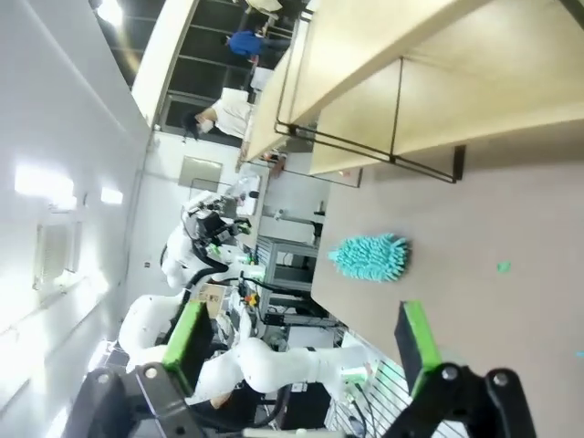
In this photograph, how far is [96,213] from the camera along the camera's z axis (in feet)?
9.738

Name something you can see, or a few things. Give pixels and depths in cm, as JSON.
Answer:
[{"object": "shelves", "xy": [411, 82], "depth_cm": 48.5}, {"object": "duster", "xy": [370, 256], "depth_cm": 74.3}]

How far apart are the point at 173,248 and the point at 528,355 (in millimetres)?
895

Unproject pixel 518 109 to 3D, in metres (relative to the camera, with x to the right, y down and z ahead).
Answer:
(0.237, -0.122, 0.274)

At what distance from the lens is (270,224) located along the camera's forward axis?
317.3 centimetres

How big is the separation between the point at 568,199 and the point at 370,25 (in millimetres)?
349

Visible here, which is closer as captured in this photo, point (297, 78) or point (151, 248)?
point (297, 78)

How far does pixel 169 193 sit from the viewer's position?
4.072 metres

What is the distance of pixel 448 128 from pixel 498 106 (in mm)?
90

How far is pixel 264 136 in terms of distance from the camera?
0.664 meters

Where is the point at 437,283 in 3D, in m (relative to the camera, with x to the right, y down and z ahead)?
(0.273, 0.109, 0.576)

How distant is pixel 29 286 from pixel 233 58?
3677 mm

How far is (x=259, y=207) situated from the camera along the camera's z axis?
2.396m

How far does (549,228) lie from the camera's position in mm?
362

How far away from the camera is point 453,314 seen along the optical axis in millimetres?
521

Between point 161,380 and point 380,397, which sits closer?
point 161,380

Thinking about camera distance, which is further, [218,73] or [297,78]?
[218,73]

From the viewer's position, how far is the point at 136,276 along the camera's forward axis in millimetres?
4067
